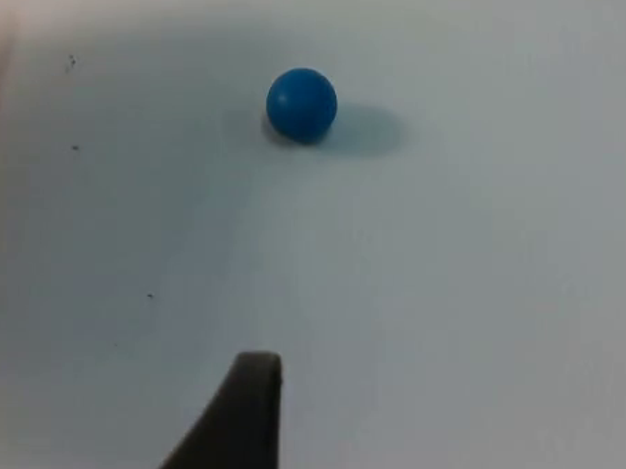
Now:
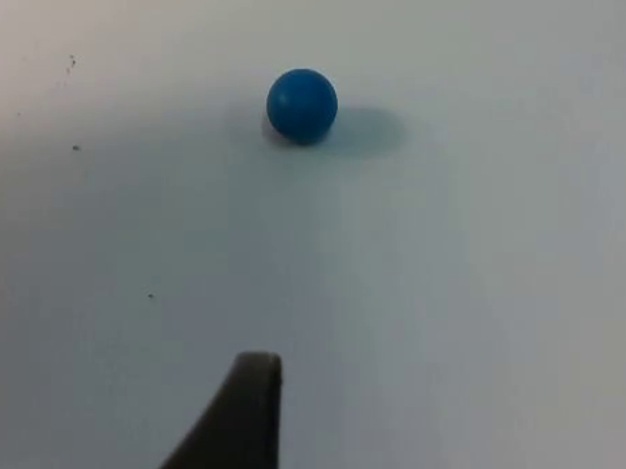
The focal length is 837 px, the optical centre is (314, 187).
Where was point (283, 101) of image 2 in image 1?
[283, 101]
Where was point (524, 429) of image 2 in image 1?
[525, 430]
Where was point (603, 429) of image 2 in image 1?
[604, 430]
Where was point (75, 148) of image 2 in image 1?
[73, 148]
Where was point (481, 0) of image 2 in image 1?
[482, 0]
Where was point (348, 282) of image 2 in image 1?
[348, 282]
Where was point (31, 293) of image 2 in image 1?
[29, 292]
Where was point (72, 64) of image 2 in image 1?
[71, 63]
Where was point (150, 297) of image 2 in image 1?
[150, 297]
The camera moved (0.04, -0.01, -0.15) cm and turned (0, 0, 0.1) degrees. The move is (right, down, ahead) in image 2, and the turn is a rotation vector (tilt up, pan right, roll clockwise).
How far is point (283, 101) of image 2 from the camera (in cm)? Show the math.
In image 1: (283, 101)
Lens distortion: small
Without the rotation = (283, 101) rotated by (0, 0, -0.1) degrees = (283, 101)
Shift in x = 283 − 283 = 0 px, too small to triangulate
Depth ≈ 46.8 cm
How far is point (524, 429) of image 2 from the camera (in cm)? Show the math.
In image 1: (525, 430)
Lens distortion: small
Without the rotation = (525, 430) rotated by (0, 0, -0.1) degrees = (525, 430)
Shift in x = 525 − 524 = 1 px, too small to triangulate
Depth ≈ 38.8 cm
